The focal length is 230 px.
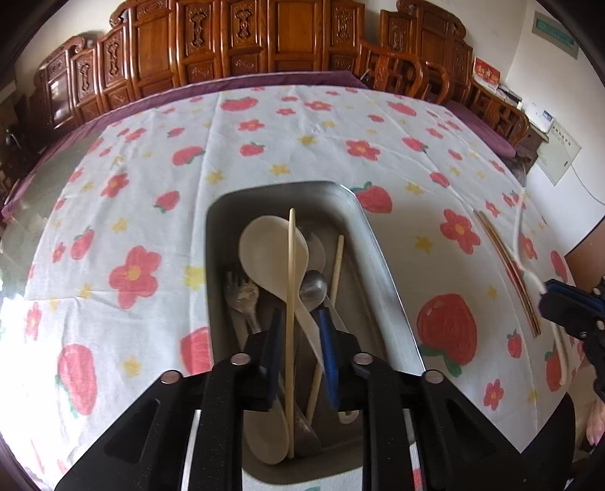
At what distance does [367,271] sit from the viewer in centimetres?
18.6

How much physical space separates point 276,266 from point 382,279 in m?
0.078

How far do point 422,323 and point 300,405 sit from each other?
0.128 metres

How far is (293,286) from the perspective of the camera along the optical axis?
0.553 ft

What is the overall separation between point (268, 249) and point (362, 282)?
0.285 feet

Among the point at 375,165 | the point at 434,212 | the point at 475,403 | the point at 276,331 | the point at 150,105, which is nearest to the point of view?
the point at 276,331

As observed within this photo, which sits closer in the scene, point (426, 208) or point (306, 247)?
point (306, 247)

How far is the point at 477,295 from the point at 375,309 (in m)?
0.138

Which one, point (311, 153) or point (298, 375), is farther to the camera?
point (311, 153)

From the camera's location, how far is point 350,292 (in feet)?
0.648

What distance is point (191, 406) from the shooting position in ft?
0.209

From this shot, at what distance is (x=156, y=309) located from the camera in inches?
6.95

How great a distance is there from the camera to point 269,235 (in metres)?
0.180

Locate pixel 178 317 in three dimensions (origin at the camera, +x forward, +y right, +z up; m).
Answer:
(0.175, -0.106, -0.052)

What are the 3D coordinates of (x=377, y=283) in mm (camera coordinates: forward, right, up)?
(168, 57, -20)

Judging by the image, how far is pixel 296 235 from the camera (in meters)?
0.188

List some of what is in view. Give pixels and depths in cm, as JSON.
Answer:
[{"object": "metal tray", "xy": [382, 264], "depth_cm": 15.5}, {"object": "big cream spoon", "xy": [270, 253], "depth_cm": 17.7}, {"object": "chopstick", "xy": [291, 302], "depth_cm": 16.2}, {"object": "metal fork", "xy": [242, 295], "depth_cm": 17.1}, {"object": "metal spoon", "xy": [313, 289], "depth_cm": 18.7}]

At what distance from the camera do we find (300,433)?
0.129 meters
